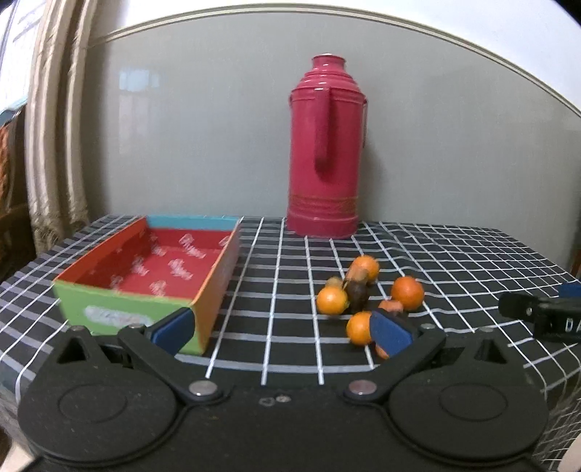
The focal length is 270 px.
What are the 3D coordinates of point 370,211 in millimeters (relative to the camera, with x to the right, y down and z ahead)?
(214, -87, 650)

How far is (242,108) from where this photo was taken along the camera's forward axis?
0.57 metres

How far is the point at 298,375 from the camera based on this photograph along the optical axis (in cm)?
20.7

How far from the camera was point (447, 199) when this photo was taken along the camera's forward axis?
0.63 metres

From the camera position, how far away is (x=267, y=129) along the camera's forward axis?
591 millimetres

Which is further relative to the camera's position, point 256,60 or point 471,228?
point 471,228

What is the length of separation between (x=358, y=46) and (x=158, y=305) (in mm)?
683

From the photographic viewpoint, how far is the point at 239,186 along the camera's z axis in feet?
2.09

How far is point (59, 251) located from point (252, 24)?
0.67 m

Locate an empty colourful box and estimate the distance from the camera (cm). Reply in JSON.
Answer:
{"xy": [156, 276], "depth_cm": 34.2}

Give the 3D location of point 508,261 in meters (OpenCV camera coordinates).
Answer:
(0.477, 0.031, 0.425)

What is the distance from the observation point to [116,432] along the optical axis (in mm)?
37

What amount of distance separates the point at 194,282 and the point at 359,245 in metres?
0.30

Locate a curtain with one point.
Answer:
(55, 127)

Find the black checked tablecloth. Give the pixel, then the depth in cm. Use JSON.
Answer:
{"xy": [287, 291], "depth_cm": 33.6}

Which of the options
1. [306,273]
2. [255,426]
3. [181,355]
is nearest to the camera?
[255,426]

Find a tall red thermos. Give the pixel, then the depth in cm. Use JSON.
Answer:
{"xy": [325, 145], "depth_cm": 42.6}

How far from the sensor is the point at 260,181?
63.3 centimetres

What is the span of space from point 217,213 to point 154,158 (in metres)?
0.23

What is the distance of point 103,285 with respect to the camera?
291 mm

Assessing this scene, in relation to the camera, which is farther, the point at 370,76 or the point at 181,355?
the point at 370,76
